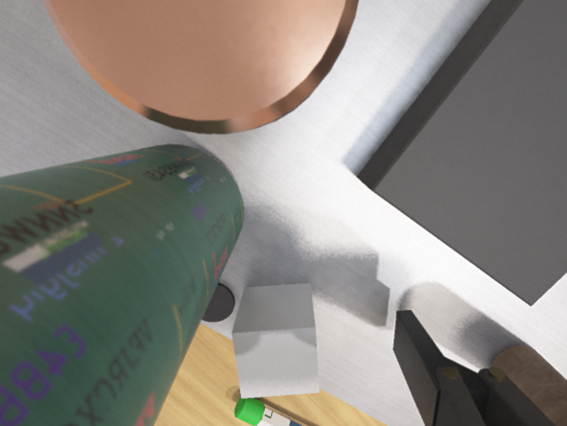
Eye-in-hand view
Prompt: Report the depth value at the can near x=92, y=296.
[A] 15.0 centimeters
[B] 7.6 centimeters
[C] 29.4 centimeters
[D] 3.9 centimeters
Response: D

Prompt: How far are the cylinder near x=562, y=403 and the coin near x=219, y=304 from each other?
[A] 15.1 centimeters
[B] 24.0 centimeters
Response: A

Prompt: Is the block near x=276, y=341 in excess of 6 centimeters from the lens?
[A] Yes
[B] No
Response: A

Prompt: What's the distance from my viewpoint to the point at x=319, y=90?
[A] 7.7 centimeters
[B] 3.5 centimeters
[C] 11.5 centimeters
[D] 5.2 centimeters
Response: C

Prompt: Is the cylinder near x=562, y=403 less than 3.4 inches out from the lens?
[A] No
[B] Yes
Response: A

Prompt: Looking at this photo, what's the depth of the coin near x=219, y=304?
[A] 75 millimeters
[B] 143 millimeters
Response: B

